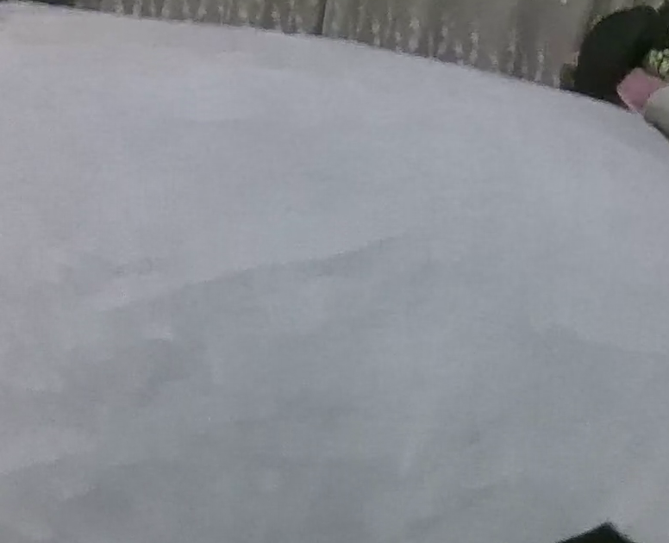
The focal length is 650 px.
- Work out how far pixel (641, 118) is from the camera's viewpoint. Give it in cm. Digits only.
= 127.2
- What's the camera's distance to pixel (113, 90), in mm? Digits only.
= 629
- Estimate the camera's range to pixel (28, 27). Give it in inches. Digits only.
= 41.1
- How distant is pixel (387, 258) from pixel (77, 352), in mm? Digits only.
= 176
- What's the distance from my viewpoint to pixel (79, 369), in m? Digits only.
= 0.227
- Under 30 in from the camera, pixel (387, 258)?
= Yes
